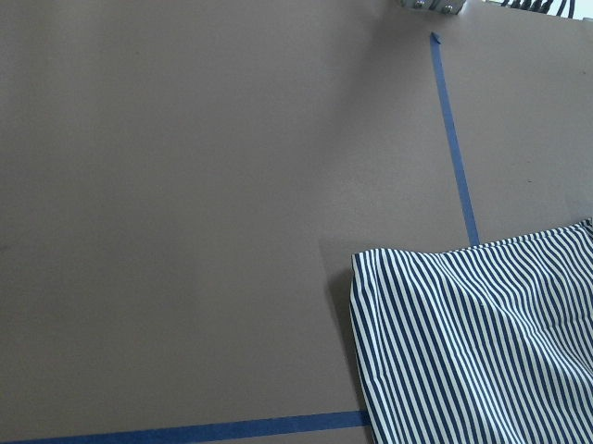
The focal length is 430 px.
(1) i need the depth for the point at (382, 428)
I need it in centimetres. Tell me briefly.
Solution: 29 centimeters, roughly.
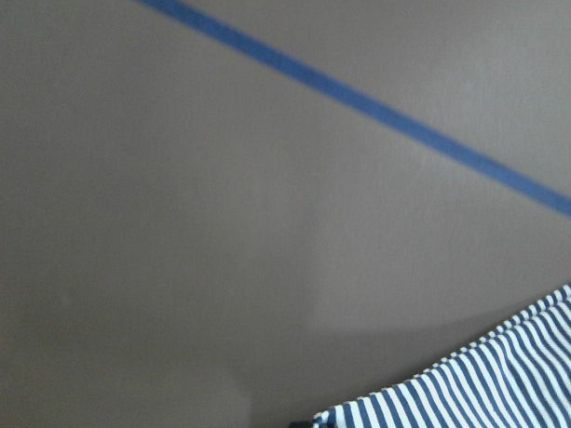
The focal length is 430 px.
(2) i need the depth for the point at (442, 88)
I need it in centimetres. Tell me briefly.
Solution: 24 centimeters, roughly.
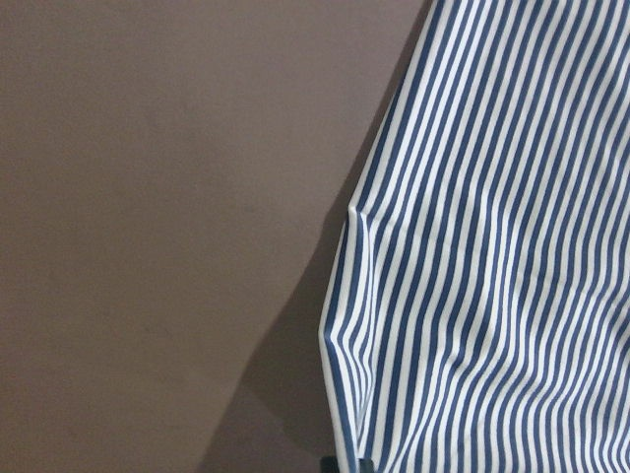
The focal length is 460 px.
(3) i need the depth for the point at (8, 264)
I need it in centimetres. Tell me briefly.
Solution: 16 centimeters, roughly.
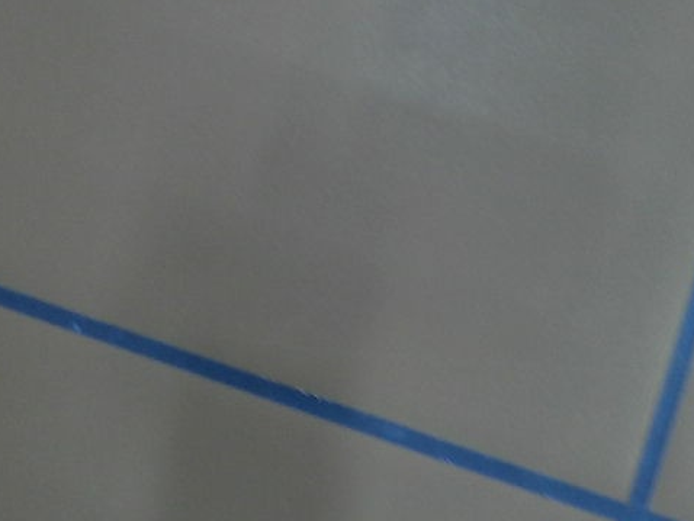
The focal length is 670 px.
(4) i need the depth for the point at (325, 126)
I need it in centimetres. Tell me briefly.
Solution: 34 centimeters, roughly.
